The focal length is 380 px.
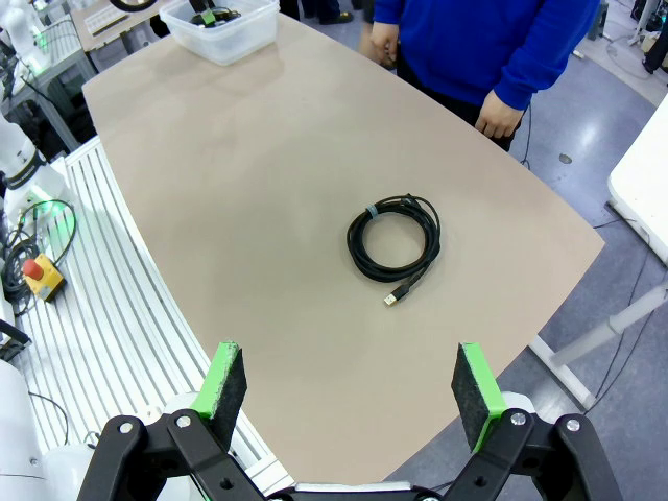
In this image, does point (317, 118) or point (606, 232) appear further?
point (606, 232)

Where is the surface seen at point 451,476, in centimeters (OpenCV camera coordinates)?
(39.8, 77.0, 111.4)

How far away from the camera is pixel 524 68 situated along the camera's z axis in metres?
0.62

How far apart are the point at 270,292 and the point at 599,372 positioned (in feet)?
4.67

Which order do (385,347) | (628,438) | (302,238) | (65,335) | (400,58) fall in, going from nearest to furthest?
(385,347)
(302,238)
(65,335)
(400,58)
(628,438)

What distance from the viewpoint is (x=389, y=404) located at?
43.2cm

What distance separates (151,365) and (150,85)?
66.6 centimetres

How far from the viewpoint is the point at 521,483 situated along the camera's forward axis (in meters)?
1.07

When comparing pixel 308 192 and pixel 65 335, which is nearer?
pixel 308 192

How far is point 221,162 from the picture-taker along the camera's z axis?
2.090 ft

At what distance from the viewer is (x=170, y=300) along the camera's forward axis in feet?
2.21

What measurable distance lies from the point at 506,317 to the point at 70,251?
91.4cm

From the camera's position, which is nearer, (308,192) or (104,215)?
(308,192)

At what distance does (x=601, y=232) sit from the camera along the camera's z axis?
1553 mm

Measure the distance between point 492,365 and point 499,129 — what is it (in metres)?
0.56

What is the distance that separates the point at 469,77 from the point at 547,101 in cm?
178.0

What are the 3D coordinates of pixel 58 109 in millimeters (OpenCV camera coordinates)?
(-1975, -1040, 1995)

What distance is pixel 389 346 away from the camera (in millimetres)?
469

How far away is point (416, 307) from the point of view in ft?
1.62

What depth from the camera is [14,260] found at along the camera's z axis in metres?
0.71

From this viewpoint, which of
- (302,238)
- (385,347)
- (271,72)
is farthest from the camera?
(271,72)

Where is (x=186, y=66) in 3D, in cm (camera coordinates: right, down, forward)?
(-38.4, -48.2, 82.0)

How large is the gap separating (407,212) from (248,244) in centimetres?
24.0
